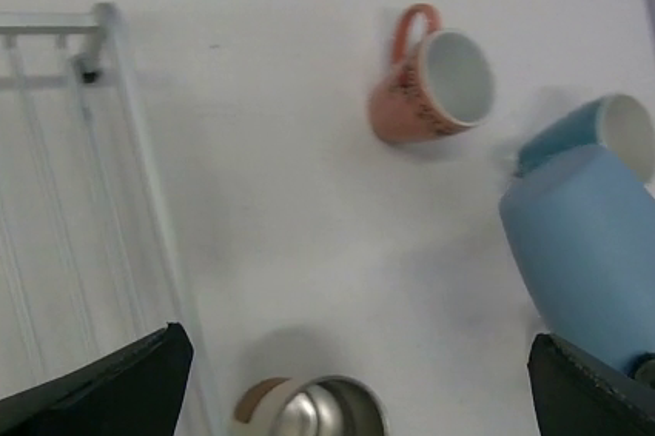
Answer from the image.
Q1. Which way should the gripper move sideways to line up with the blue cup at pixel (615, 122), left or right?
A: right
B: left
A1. A

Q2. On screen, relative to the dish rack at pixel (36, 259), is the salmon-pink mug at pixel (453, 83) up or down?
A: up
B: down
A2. A

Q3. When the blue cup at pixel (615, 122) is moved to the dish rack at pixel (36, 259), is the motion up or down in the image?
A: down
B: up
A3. A

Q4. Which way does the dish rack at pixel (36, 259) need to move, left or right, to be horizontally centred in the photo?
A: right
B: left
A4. A

